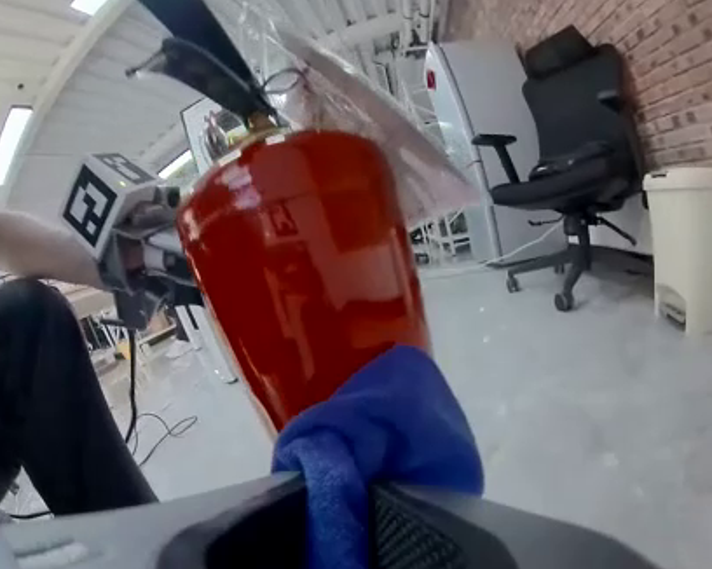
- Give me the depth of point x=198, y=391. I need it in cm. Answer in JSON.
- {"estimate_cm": 100.2}
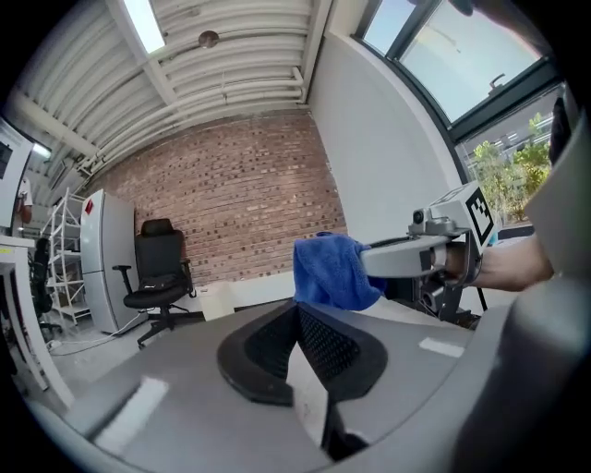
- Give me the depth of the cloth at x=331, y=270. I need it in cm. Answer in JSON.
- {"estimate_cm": 12.8}
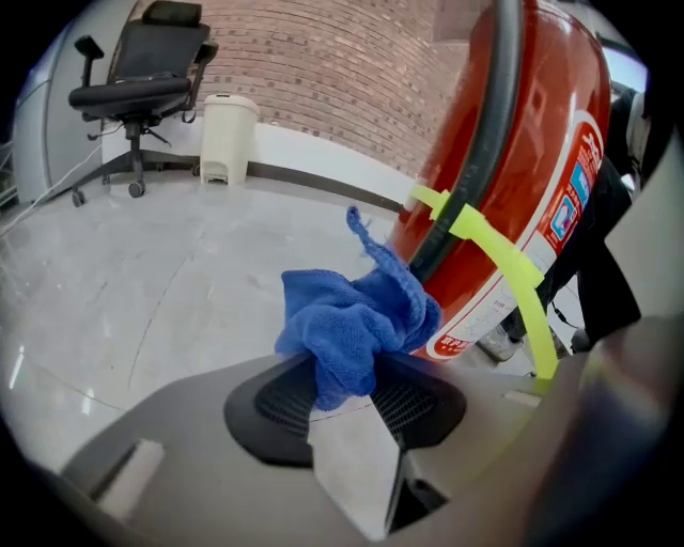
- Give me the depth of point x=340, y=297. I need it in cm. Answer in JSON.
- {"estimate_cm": 9.7}
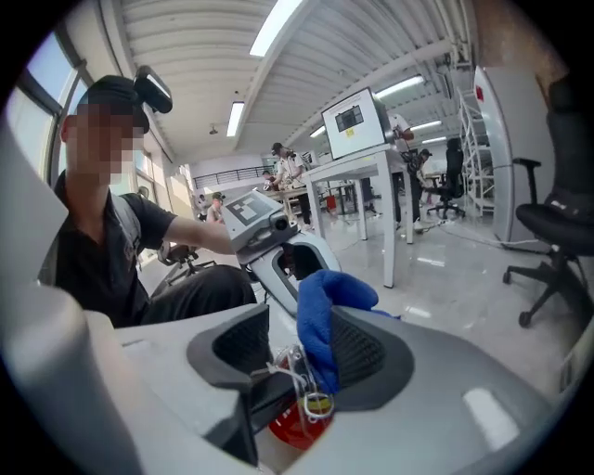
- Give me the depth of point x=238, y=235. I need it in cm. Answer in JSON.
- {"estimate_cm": 16.5}
